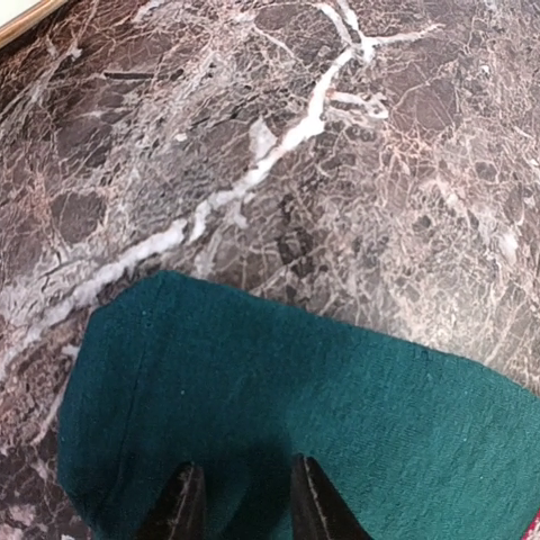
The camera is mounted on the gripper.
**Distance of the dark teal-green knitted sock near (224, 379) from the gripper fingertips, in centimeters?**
around 2.6 cm

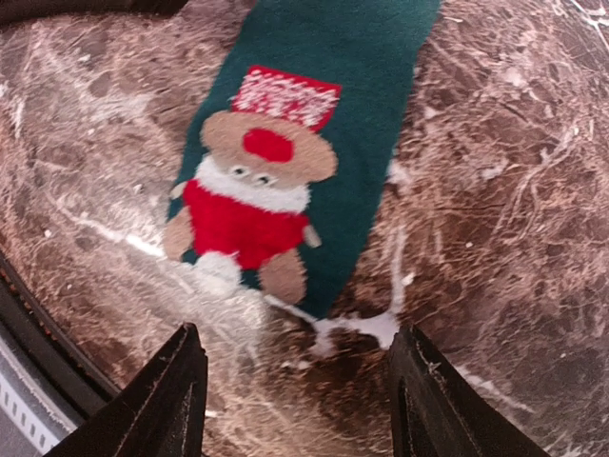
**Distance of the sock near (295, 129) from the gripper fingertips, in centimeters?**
around 7.9 cm

